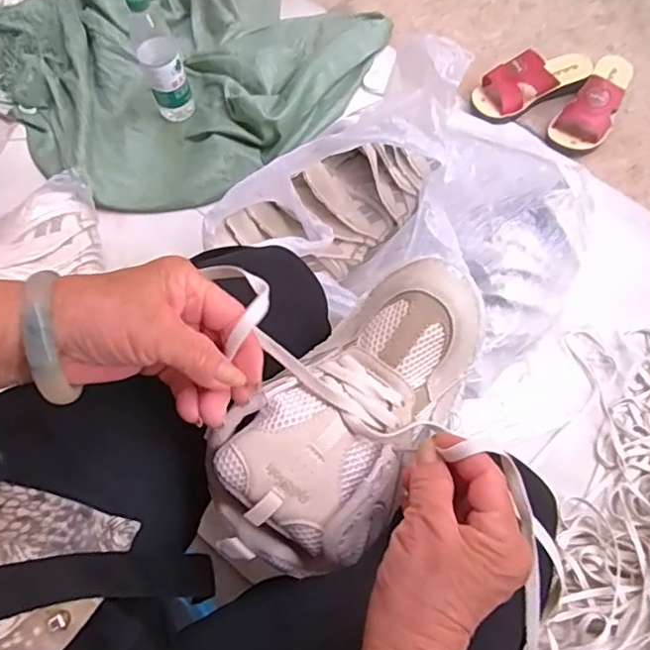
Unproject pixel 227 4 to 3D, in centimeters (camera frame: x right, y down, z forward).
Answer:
(-17.8, -58.6, 105.9)

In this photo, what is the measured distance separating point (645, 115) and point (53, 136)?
40.76 inches

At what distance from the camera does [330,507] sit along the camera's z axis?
33.1cm

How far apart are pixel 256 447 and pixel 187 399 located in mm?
48

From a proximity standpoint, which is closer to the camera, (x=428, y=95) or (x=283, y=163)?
(x=428, y=95)

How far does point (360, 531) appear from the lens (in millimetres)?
339

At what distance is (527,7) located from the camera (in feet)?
3.77

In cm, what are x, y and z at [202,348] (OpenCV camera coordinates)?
(-6.2, 1.2, 29.5)

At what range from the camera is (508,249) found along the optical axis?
68.2cm

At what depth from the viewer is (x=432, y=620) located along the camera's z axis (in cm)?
25.8

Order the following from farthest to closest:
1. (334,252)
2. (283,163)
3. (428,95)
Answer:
(334,252) > (283,163) > (428,95)

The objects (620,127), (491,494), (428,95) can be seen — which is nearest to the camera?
(491,494)

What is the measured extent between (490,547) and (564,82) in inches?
38.67

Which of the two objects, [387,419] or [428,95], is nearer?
[387,419]

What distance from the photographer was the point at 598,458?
0.77 metres

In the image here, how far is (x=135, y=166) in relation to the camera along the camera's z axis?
96.1 centimetres

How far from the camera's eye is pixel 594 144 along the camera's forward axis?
969 mm

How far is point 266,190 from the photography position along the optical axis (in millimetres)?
702

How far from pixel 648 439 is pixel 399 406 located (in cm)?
57.7

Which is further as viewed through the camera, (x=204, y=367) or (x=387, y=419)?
(x=387, y=419)

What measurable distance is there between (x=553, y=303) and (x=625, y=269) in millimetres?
224

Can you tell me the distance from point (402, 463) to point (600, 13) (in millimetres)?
1162

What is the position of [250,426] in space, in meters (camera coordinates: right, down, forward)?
(-0.044, 0.060, 0.341)
